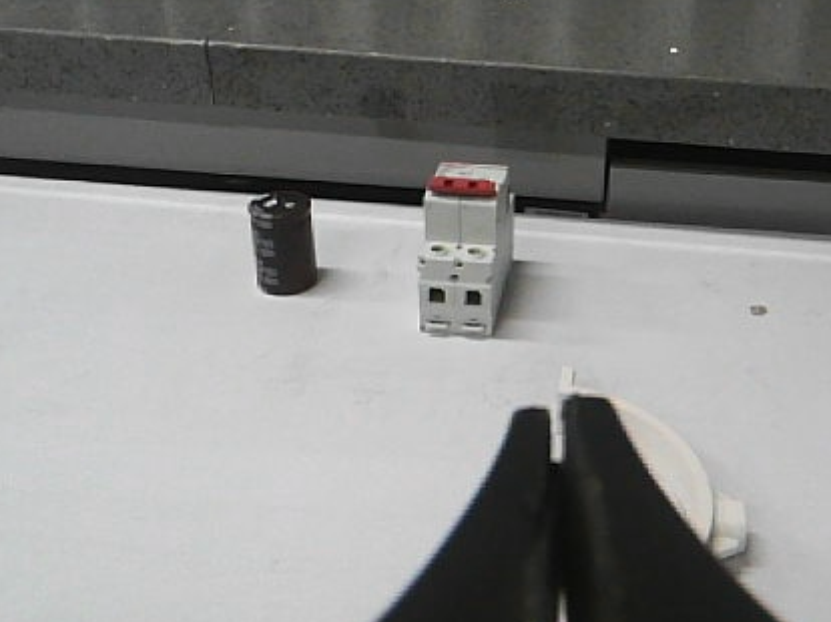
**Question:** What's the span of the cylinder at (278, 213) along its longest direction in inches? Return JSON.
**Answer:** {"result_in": 2.1}

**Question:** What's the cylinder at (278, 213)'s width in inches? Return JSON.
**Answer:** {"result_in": 1.1}

